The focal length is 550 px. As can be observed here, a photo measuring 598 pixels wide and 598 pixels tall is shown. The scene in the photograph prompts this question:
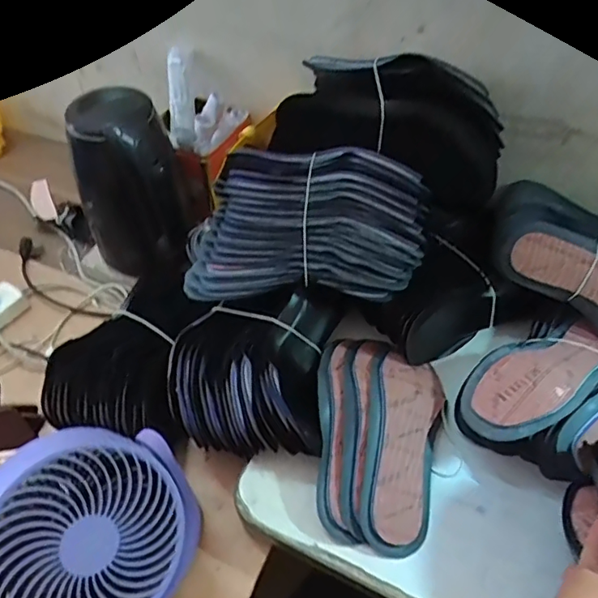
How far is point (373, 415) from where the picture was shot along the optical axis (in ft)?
2.047

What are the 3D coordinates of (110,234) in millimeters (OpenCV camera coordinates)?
(-270, -92, 781)

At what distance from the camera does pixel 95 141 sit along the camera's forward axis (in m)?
0.658

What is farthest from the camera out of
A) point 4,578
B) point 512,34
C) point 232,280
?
point 232,280

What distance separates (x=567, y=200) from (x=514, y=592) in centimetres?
47.1

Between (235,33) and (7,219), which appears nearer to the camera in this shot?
(235,33)

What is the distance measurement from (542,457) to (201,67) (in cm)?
70.7

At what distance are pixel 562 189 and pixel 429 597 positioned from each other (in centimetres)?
50.8

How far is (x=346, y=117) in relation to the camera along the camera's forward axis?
2.207 ft

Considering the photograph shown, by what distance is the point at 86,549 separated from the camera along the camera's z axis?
0.471m

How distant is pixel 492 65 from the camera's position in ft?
1.978

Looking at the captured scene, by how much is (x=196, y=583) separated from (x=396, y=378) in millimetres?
328

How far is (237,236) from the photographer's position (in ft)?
2.187

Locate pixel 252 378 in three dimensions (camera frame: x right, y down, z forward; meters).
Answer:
(-0.053, 0.089, 0.615)

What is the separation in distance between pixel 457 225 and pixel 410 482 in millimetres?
320

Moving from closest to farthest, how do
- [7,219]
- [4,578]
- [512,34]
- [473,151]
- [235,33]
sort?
[4,578] → [512,34] → [473,151] → [235,33] → [7,219]

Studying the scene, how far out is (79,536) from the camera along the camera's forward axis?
47.1 cm

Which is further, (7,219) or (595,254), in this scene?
(7,219)

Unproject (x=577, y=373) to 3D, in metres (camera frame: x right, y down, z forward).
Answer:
(0.309, 0.082, 0.606)

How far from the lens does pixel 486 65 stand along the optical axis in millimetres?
615

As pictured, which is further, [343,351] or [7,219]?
[7,219]

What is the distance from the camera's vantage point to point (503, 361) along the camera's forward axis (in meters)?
0.617

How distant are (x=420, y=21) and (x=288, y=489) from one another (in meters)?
0.557
